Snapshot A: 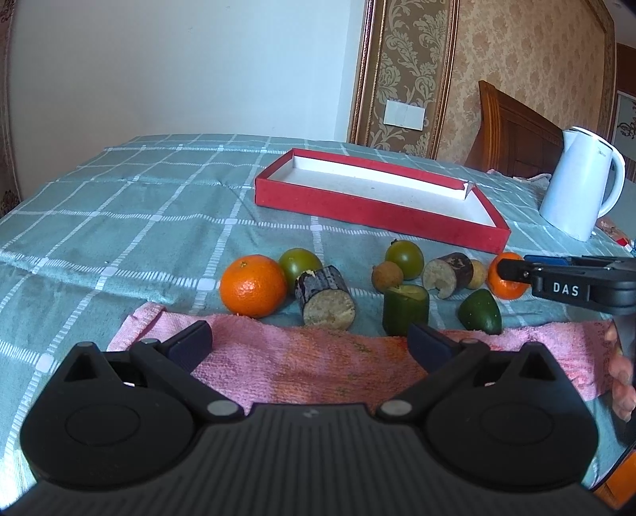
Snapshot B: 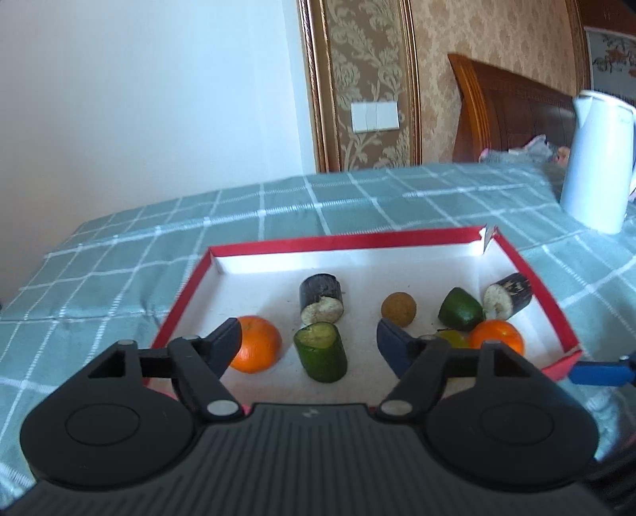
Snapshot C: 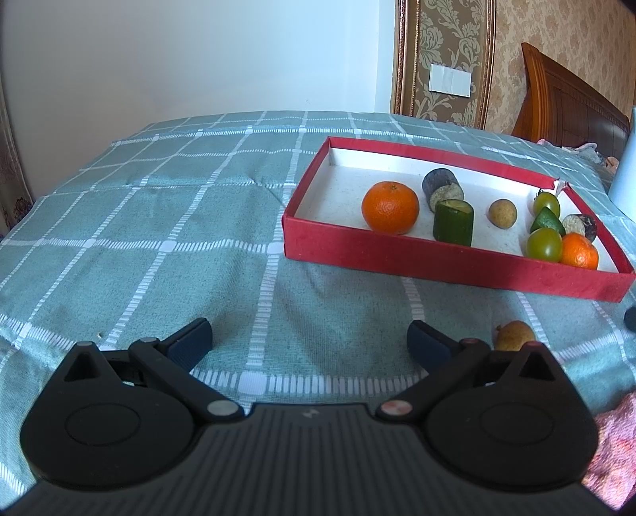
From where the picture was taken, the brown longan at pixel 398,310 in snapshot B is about 9 in away.
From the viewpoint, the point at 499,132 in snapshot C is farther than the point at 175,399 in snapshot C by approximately 36 in.
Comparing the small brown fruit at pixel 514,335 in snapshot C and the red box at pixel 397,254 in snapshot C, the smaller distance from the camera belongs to the small brown fruit.
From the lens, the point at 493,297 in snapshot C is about 7 in away.
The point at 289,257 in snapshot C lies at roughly 8 in from the camera.
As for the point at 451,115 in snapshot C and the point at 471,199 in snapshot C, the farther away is the point at 451,115 in snapshot C.
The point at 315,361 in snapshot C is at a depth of 6 in.
